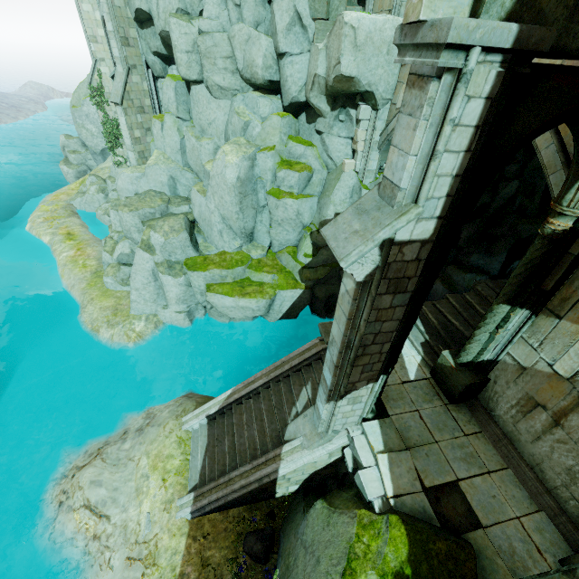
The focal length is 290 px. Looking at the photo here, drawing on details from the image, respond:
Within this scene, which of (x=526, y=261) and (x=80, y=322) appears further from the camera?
(x=80, y=322)

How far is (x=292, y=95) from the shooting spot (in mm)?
13211

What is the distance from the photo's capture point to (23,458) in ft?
35.6

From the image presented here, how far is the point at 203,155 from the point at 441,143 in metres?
16.7

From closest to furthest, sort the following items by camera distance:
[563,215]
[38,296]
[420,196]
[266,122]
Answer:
[420,196] → [563,215] → [266,122] → [38,296]

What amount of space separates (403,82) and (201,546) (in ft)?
53.1

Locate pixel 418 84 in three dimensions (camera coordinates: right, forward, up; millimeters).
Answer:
(1329, 2984, 2112)

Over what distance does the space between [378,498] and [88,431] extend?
11.5 meters

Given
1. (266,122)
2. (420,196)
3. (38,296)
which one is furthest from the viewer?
(38,296)

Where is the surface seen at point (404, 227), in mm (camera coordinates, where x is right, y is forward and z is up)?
(1449, 3637, 778)

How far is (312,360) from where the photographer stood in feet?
29.7

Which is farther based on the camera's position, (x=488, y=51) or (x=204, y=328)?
(x=204, y=328)

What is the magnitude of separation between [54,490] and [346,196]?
16.1 metres

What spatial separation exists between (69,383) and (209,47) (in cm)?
1688

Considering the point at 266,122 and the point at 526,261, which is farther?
the point at 266,122

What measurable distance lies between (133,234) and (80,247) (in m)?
7.18

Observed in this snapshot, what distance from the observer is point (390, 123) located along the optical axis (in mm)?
11508

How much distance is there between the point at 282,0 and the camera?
37.2 feet

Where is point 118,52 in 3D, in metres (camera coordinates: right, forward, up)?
(-9.53, 16.17, 13.22)

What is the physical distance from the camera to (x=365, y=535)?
5.46 m

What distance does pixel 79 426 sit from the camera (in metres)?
11.8

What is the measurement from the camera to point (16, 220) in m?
26.5

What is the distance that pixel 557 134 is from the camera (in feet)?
19.5
